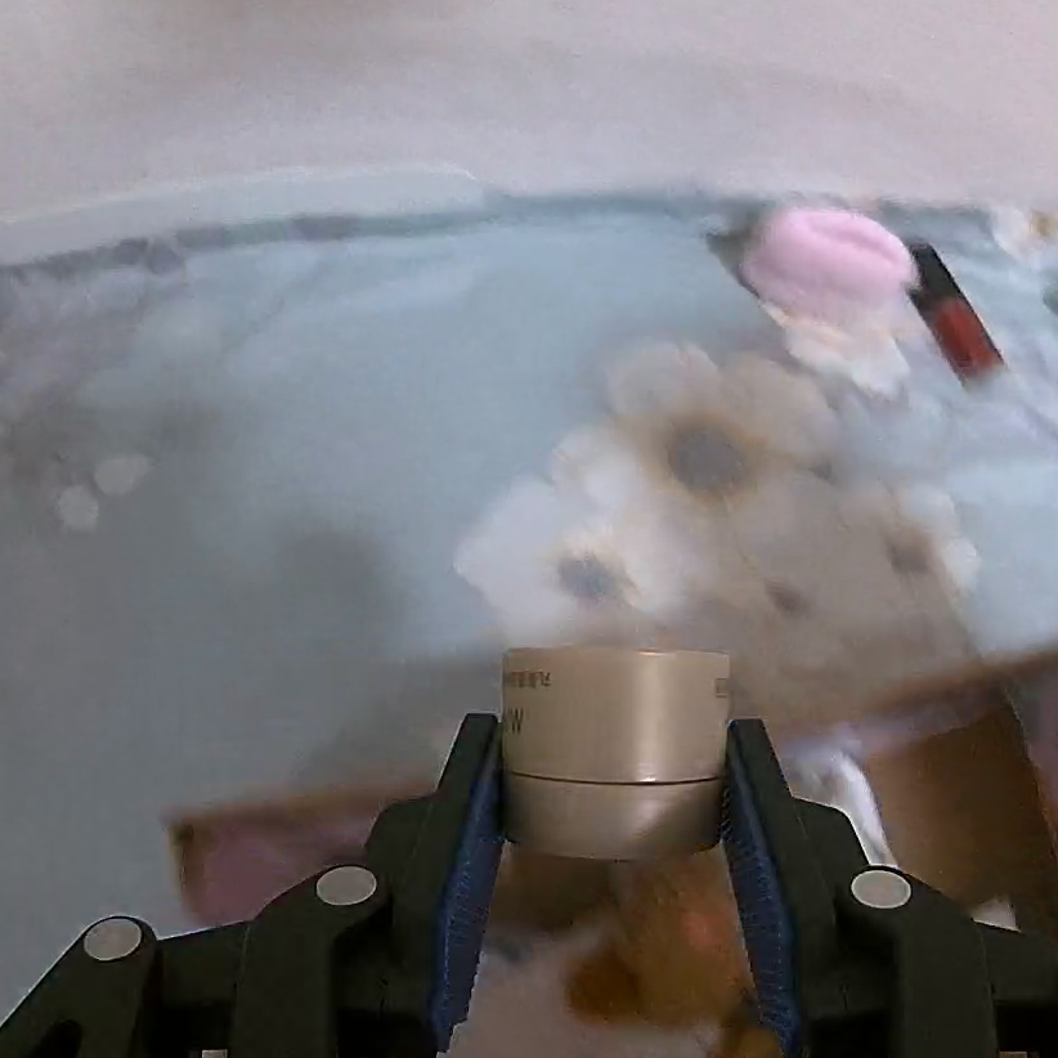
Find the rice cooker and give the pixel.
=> Not found
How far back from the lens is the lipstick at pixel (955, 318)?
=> 0.40 m
